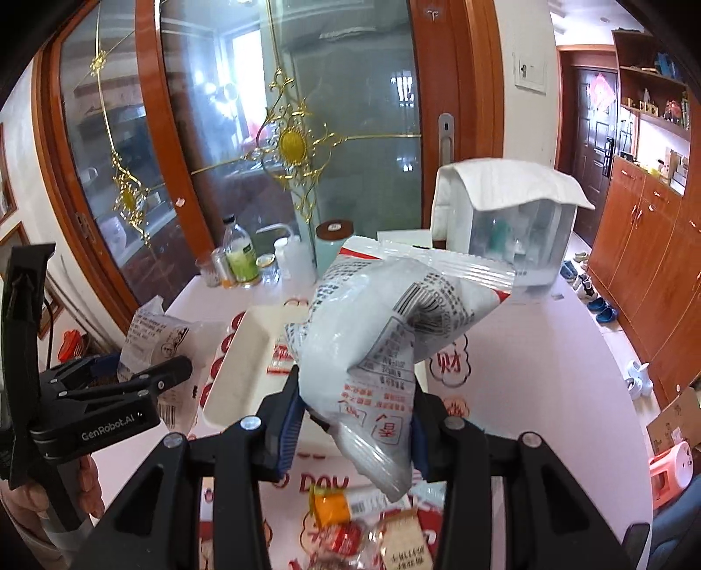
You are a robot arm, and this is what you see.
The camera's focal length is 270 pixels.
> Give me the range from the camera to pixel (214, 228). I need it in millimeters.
693
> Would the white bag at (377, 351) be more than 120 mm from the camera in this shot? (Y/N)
N
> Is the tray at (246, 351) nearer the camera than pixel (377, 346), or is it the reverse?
pixel (377, 346)
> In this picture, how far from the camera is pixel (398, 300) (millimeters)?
89
